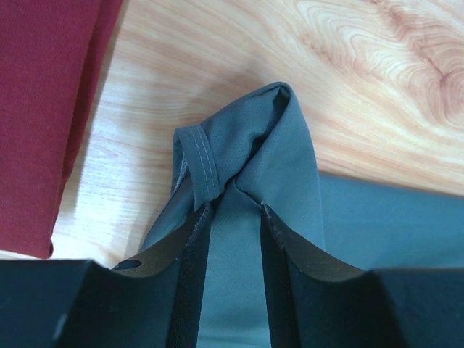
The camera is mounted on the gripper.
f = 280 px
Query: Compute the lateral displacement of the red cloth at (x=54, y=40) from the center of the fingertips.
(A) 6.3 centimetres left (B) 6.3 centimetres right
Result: (A) 6.3 centimetres left
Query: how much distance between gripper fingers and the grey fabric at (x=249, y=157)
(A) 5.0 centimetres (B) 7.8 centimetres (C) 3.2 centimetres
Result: (C) 3.2 centimetres
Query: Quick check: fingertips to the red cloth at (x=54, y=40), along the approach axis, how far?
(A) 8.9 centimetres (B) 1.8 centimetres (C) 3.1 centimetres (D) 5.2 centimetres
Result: (B) 1.8 centimetres
